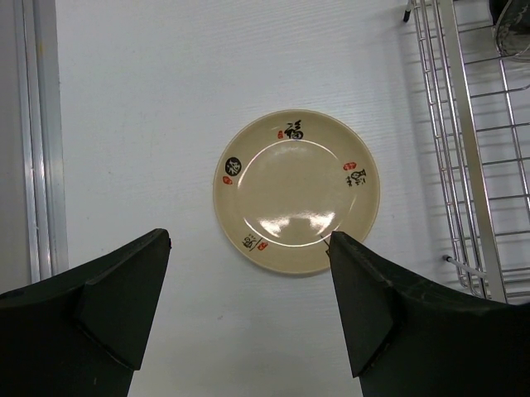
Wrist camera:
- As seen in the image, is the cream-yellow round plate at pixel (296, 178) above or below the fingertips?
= above
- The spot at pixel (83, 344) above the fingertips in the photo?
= no
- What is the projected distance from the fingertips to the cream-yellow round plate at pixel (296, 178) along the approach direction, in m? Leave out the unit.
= 0.133
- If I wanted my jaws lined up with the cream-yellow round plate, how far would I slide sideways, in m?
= 0.041 to the right
